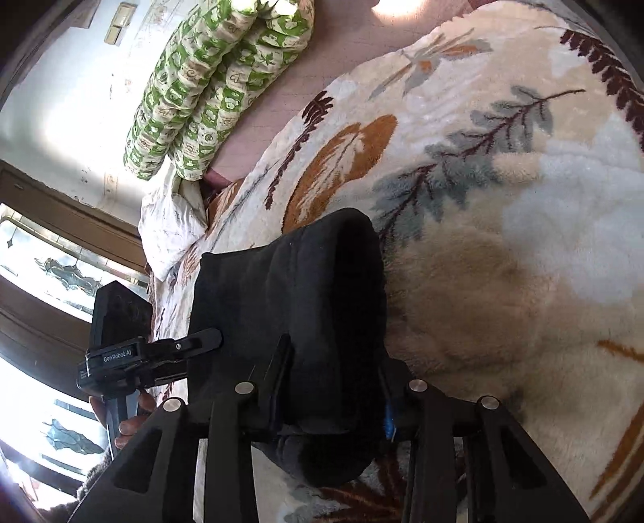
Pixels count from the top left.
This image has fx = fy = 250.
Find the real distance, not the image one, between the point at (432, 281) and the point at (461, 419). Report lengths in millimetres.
69
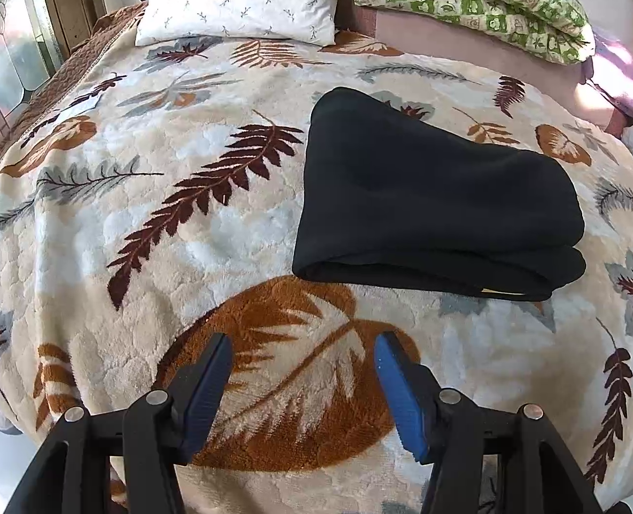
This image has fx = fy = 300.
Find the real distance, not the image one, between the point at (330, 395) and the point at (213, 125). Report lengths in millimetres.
249
